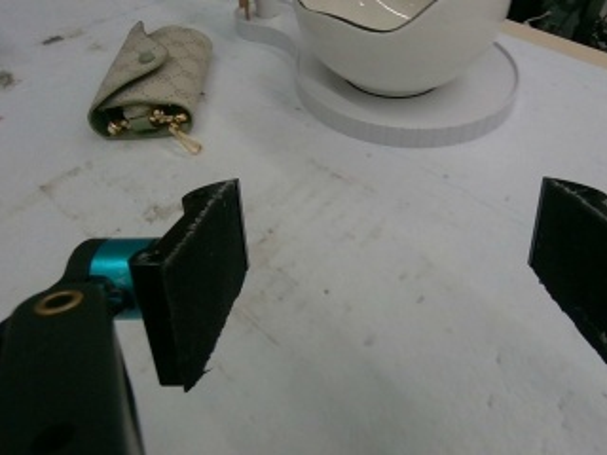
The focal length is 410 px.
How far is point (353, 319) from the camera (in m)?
0.185
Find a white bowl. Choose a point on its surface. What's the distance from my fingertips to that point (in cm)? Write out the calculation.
Where the fingertips would meet: pixel (388, 251), depth ≈ 11.2 cm
White bowl: pixel (397, 44), depth ≈ 22.4 cm
Forward = object depth − fingertip depth = 22.4 − 11.2 = 11.2 cm
Right of the fingertips ≈ 1.4 cm
Down from the fingertips ≈ -10.6 cm
Total distance = √(forward² + right² + down²) = √(11.2² + 1.4² + (-10.6)²) = 15.5 cm
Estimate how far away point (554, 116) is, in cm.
29.1
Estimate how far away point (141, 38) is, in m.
0.289
